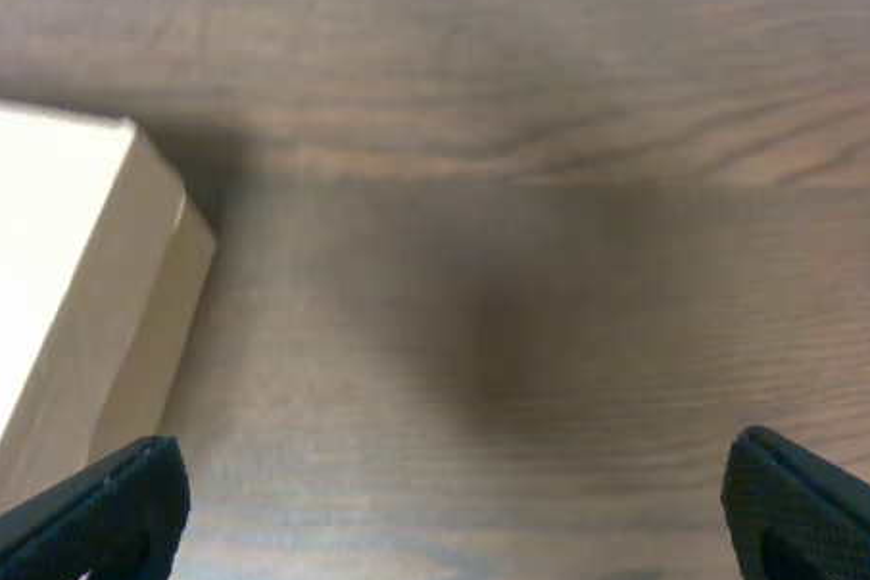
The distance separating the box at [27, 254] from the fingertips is one hundred fifty-nine millimetres.
